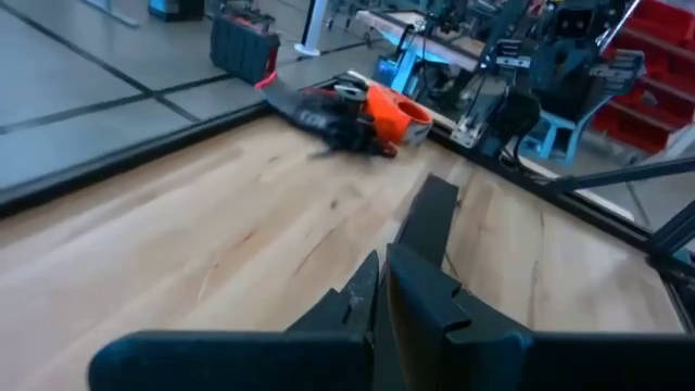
Find the depth of point 670,105.
~3.35 metres
Find the depth of point 643,285.
~0.58 metres
Find the depth of point 232,191.
~0.44 metres
Find the depth of point 307,49.
~3.57 metres
Find the depth of point 81,108.
~2.05 metres
Find the depth of point 646,24.
~3.25 metres
